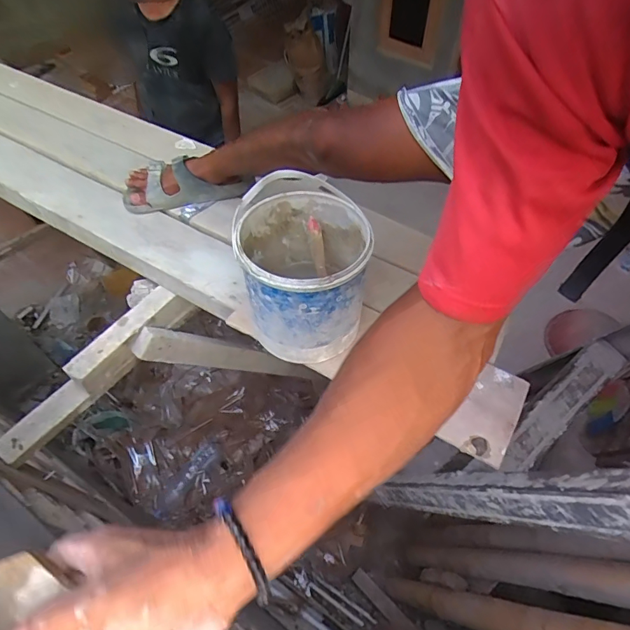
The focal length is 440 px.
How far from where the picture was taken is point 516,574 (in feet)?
3.447

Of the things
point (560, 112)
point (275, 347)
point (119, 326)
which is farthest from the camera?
point (119, 326)

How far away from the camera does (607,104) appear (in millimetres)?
217

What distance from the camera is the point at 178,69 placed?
1.518m

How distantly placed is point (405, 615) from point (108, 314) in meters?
1.883

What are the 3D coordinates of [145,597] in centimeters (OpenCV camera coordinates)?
(-8.9, 14.9, 23.3)

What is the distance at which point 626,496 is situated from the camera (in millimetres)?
449

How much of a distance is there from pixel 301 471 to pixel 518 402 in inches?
18.23

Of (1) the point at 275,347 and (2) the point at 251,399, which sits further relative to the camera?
(2) the point at 251,399

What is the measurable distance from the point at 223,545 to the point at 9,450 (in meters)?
0.647

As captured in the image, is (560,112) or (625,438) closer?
(560,112)

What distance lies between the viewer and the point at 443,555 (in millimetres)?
1431

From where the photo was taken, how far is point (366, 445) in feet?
0.968

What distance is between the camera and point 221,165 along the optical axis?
809mm

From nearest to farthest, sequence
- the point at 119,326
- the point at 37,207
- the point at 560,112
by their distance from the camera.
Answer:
1. the point at 560,112
2. the point at 119,326
3. the point at 37,207

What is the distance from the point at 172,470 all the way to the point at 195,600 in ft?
5.261

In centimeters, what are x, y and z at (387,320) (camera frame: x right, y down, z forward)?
(5.4, 0.4, 33.1)

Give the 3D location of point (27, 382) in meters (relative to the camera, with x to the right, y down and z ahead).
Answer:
(-1.259, 0.294, 1.929)

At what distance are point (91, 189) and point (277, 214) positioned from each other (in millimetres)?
490

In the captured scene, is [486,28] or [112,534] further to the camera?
[112,534]

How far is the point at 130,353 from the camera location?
80.8cm

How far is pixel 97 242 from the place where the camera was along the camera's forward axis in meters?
0.849

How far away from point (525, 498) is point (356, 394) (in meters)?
0.439
